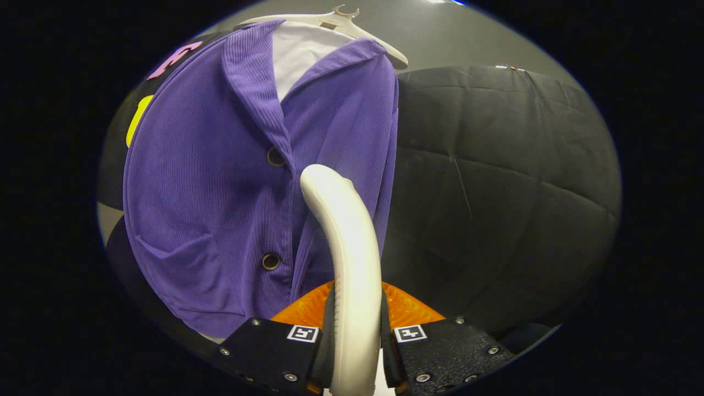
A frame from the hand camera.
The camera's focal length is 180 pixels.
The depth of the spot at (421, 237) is 60.9 cm.
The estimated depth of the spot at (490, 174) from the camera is 41.8 cm.
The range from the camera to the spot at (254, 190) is 15.5 cm.
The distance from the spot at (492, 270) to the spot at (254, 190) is 61.9 cm.
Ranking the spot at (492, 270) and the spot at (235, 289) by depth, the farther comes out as the spot at (492, 270).
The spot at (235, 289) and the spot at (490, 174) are 63.7 cm apart.
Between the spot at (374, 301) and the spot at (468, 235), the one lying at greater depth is the spot at (468, 235).
